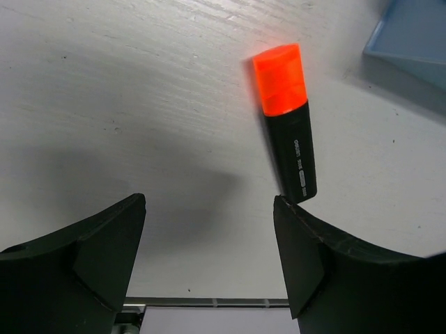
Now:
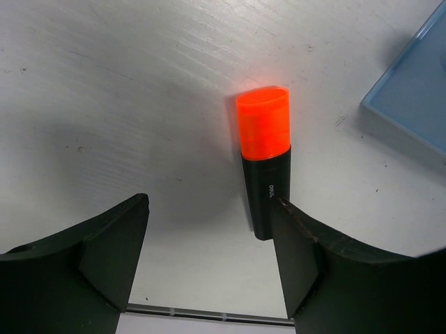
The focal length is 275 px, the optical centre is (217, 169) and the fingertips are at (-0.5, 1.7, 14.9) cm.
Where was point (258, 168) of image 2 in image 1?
[281, 122]
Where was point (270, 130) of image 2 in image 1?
[287, 82]
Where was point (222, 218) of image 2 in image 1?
[253, 187]
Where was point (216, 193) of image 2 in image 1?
[244, 161]
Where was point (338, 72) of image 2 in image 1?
[337, 25]
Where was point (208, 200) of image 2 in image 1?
[238, 168]
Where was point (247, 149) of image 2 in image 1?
[268, 105]
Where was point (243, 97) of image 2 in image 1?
[258, 56]
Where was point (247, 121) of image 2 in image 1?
[265, 76]
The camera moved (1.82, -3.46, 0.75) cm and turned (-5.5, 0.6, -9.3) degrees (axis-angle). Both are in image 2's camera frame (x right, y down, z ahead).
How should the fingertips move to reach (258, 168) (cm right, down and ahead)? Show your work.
Match in image 1: (281, 122)
Lens distortion: small
Without the rotation = (281, 122) rotated by (5.5, -0.6, 9.3) degrees = (288, 106)
Shift in y = 106 − 168 = -62 px
Pixels from centre = 106 − 169 = -63 px
Depth = (focal length × move down − pixels from centre × move ahead) ÷ shift = (275 × (-3.46) − (-63) × 0.75) ÷ (-62) = (-951.5 − (-47.25)) ÷ (-62) = -904.25 ÷ (-62) = 14.6 cm
Right of the camera = (x − centre x) × depth ÷ focal length = (258 − 217) × 14.6 ÷ 275 = 2.2 cm
Down from the camera = (y − centre y) × depth ÷ focal length = (168 − 169) × 14.6 ÷ 275 = -0.1 cm
From the fingertips = (right, down, depth) − fingertips = (2.2, -0.1, 14.6) − (-0.5, 1.7, 14.9) = (2.7, -1.8, -0.3) cm
Would closing now pinch that exact spot? maybe
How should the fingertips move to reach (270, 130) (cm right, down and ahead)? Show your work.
Match in image 1: (287, 82)
Lens distortion: small
Without the rotation = (287, 82) rotated by (5.5, -0.6, 9.3) degrees = (302, 65)
Shift in y = 65 − 130 = -65 px
Pixels from centre = 65 − 169 = -104 px
Depth = (focal length × move down − pixels from centre × move ahead) ÷ shift = (275 × (-3.46) − (-104) × 0.75) ÷ (-65) = (-951.5 − (-78)) ÷ (-65) = -873.5 ÷ (-65) = 13.4 cm
Right of the camera = (x − centre x) × depth ÷ focal length = (270 − 217) × 13.4 ÷ 275 = 2.6 cm
Down from the camera = (y − centre y) × depth ÷ focal length = (130 − 169) × 13.4 ÷ 275 = -1.9 cm
From the fingertips = (right, down, depth) − fingertips = (2.6, -1.9, 13.4) − (-0.5, 1.7, 14.9) = (3.1, -3.6, -1.5) cm
Would closing now pinch that exact spot? no
